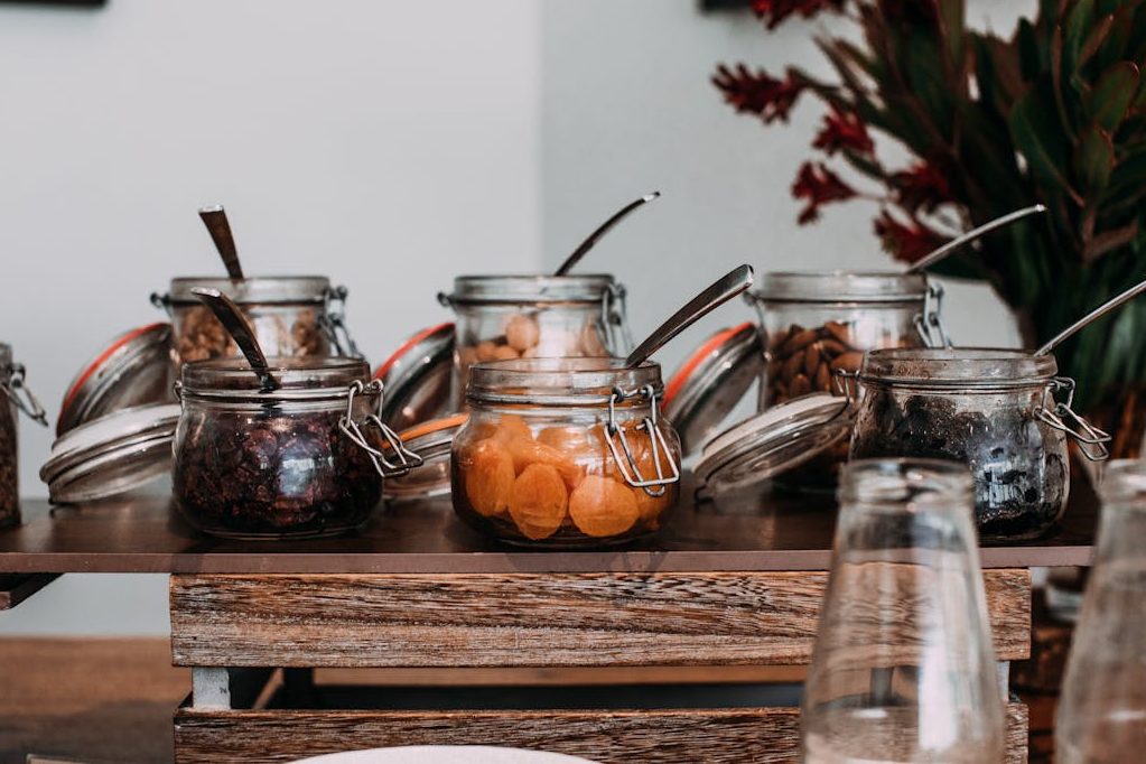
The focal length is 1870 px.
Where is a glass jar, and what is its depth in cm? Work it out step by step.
Pixel: (979, 426)
Endpoints: (859, 371), (1102, 458)
Size in the image = √((1102 - 859)² + (458 - 371)²) = 258 px
True size ≈ 11.9 cm
Depth = focal length · true size / size in the image = 1870 · 11.9 / 258 = 86.3 cm
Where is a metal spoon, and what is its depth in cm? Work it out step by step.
Pixel: (972, 238)
Endpoints: (907, 269), (1040, 204)
Size in the image = √((1040 - 907)² + (269 - 204)²) = 148 px
True size ≈ 7.8 cm
Depth = focal length · true size / size in the image = 1870 · 7.8 / 148 = 98.6 cm
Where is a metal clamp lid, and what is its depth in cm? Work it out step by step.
Pixel: (653, 444)
Endpoints: (618, 388), (657, 495)
Size in the image = √((657 - 618)² + (495 - 388)²) = 114 px
True size ≈ 5.2 cm
Depth = focal length · true size / size in the image = 1870 · 5.2 / 114 = 85.3 cm
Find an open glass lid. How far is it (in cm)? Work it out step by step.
Pixel: (774, 441)
Endpoints: (699, 476), (850, 406)
Size in the image = √((850 - 699)² + (476 - 406)²) = 166 px
True size ≈ 8.4 cm
Depth = focal length · true size / size in the image = 1870 · 8.4 / 166 = 94.6 cm
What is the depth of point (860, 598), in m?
0.60
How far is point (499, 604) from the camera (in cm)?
85.8
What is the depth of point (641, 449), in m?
0.87
